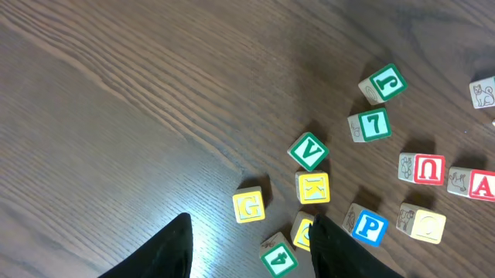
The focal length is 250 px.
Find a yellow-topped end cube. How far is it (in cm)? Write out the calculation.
Pixel: (248, 197)
Opposite edges: (246, 188), (251, 220)
Size in pixels = √((251 - 246)² + (220 - 188)²) = 32 px
Actual size ≈ 3.3 cm
Depth = focal length × actual size / size in pixels = 250 × 3.3 / 32 = 25.8 cm
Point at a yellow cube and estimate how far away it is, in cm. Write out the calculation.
Pixel: (312, 181)
Opposite edges: (296, 188), (328, 186)
Size in pixels = √((328 - 296)² + (188 - 186)²) = 32 px
Actual size ≈ 3.3 cm
Depth = focal length × actual size / size in pixels = 250 × 3.3 / 32 = 25.8 cm
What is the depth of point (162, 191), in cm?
29.6
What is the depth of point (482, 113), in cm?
27.9
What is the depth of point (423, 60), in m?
0.283
